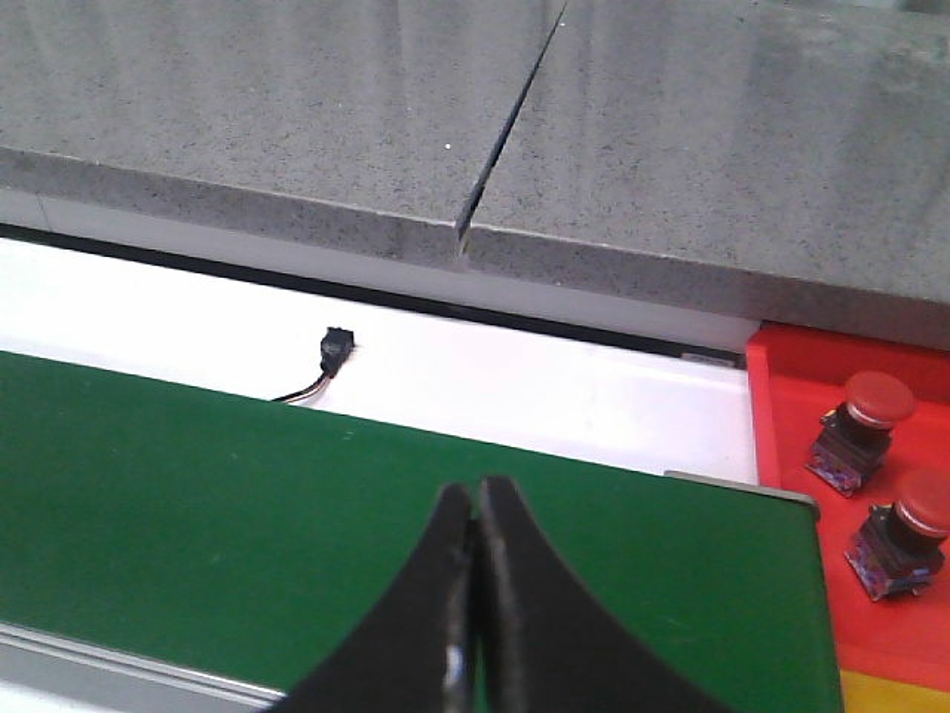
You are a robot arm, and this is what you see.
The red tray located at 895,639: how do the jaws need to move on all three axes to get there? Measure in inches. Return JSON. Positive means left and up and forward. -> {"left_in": -8.8, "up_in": -8.6, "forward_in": 8.6}
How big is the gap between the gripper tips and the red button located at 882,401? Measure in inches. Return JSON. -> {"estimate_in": 15.2}
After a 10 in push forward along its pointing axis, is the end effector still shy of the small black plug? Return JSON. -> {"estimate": true}
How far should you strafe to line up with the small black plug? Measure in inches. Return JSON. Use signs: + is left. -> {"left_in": 4.1}
